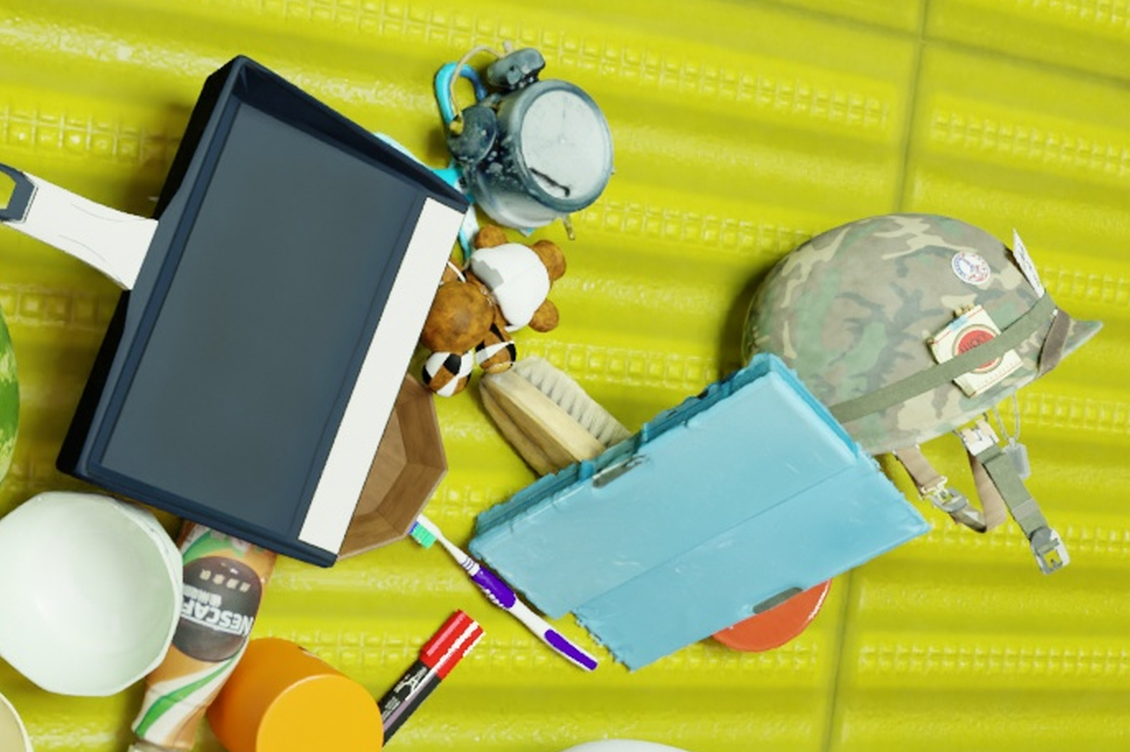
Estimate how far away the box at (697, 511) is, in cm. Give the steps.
Opposite edges: (531, 605), (843, 427)
Actual size parallel to the image plane ≈ 22.4 cm
Size in pixels = √((843 − 531)² + (605 − 427)²) = 359 px
Focal length ≈ 1510 px
Distance = focal length × actual size / size in pixels = 1510 × 22.4 / 359 = 94.2 cm
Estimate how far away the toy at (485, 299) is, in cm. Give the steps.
Opposite edges: (493, 223), (493, 373)
Actual size parallel to the image plane ≈ 9.2 cm
Size in pixels = 373 − 223 = 150 px
Distance = focal length × actual size / size in pixels = 1510 × 9.2 / 150 = 92.6 cm
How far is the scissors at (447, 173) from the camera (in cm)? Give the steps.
Opposite edges: (376, 131), (465, 254)
Actual size parallel to the image plane ≈ 9.5 cm
Size in pixels = √((465 − 376)² + (254 − 131)²) = 152 px
Distance = focal length × actual size / size in pixels = 1510 × 9.5 / 152 = 94.4 cm
